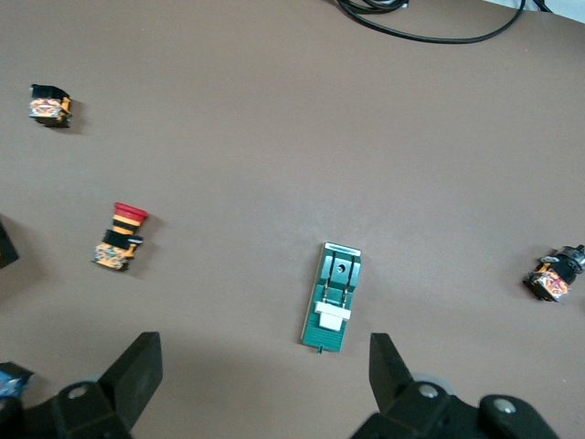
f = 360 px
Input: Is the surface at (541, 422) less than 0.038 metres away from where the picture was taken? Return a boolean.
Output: False
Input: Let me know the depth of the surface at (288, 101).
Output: Around 46.9 centimetres
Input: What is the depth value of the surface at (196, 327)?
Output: Around 42.1 centimetres
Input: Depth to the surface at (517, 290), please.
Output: Around 44.2 centimetres
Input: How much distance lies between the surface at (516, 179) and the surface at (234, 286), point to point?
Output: Around 39.3 centimetres
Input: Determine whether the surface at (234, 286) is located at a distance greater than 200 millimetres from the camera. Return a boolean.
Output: True
